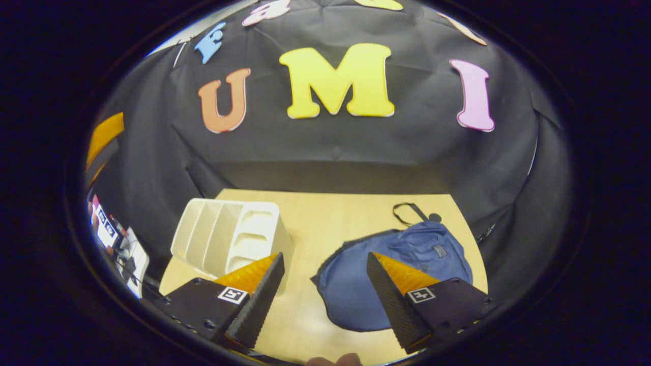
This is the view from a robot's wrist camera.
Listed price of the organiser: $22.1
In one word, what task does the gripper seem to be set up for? Tidying
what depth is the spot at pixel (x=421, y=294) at 63 millimeters
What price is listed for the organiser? $22.1
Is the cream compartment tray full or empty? The cream compartment tray looks empty.
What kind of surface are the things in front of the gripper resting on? A light wooden table
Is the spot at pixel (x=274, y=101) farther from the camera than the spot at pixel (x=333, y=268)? yes
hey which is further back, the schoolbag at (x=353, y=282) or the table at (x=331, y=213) the table
